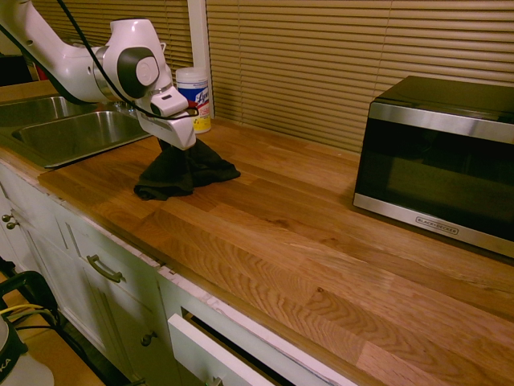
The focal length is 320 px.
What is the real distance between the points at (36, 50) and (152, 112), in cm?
21.4
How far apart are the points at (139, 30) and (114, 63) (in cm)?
10.0
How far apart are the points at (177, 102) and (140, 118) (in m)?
0.178
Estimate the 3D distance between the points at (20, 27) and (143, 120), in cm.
32.3
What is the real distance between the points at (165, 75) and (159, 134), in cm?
13.7
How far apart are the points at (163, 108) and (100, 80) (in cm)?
12.4
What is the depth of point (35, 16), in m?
0.489
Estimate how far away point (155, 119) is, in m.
0.722
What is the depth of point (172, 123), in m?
0.653
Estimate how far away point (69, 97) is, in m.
0.589
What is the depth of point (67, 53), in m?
0.561
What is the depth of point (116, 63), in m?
0.537
